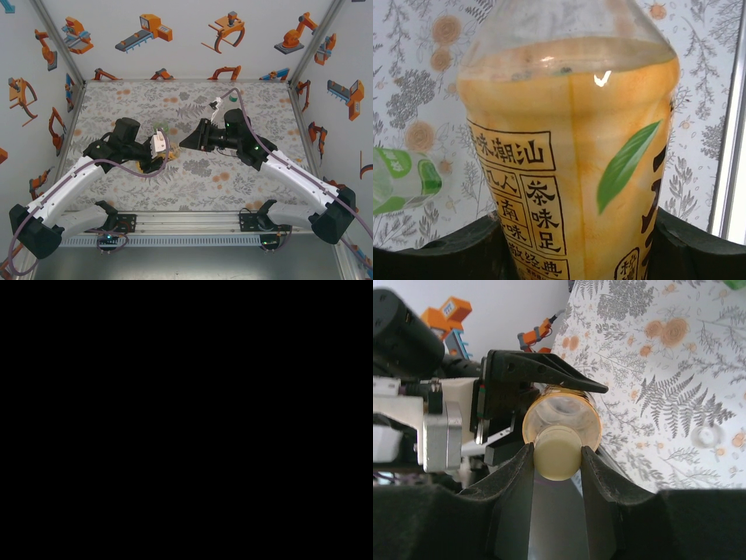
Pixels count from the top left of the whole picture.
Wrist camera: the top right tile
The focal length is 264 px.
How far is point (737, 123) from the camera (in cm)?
31.3
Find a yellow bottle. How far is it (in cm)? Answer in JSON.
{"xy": [570, 167], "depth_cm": 6.2}
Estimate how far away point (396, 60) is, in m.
0.353
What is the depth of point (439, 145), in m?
0.342
